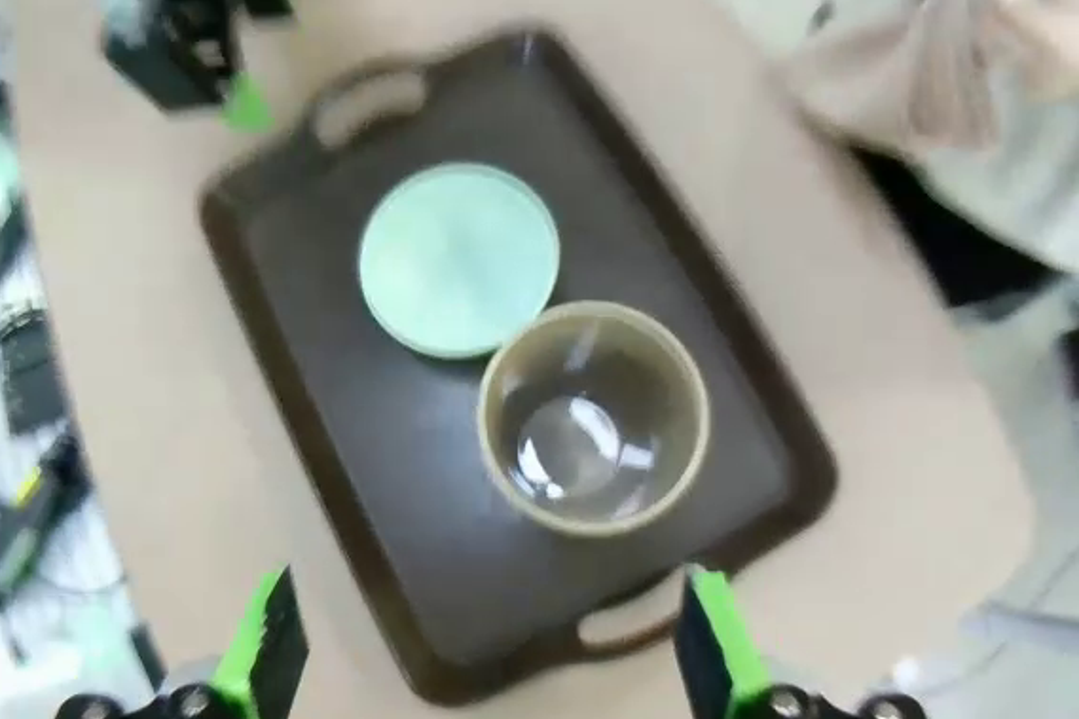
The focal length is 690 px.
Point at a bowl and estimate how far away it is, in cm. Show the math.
Position in the image: (459, 260)
Endpoints: (385, 331), (530, 186)
Size in pixels = sqrt((530 - 385)^2 + (331 - 186)^2) = 205 px
Physical size ≈ 11.6 cm
Depth = focal length * physical size / size in pixels = 690 * 11.6 / 205 = 39.0 cm
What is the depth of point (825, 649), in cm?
37.7
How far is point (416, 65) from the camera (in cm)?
44.9
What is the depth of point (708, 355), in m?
0.416
